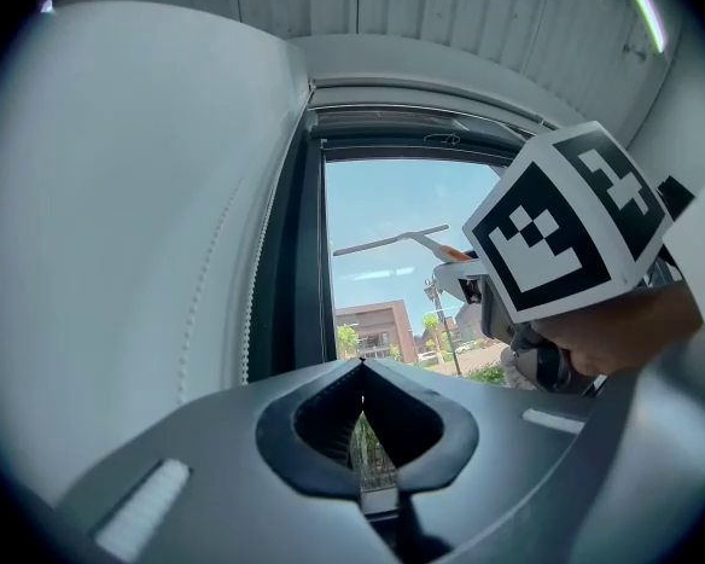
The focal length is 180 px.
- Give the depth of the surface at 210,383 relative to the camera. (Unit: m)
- Roughly 0.099 m
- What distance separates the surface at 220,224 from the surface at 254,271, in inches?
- Roughly 2.4 in
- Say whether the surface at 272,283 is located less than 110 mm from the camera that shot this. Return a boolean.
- False
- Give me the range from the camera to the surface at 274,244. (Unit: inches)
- Roughly 8.2 in
